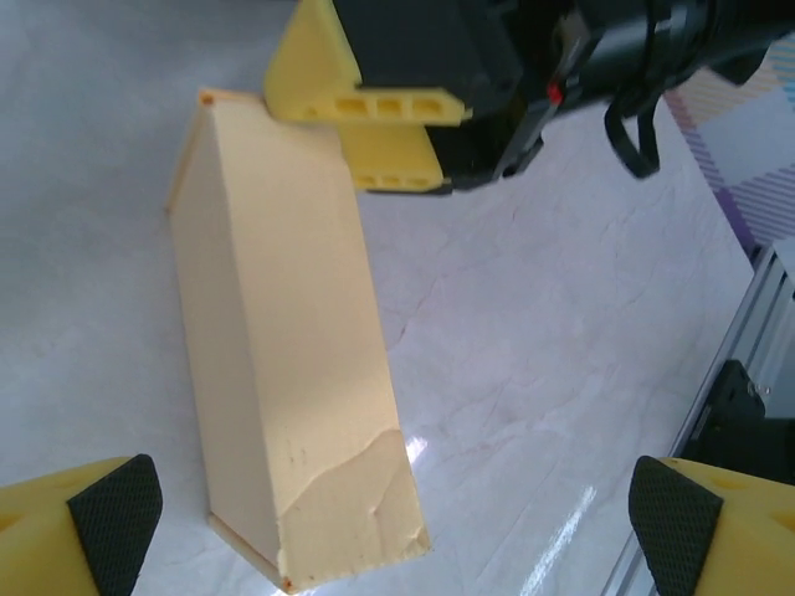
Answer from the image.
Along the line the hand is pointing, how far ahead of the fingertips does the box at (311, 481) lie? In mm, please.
Looks like 33 millimeters.
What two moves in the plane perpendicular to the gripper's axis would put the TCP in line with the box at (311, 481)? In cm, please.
The gripper should go 2.3 centimeters left and 3.4 centimeters down.
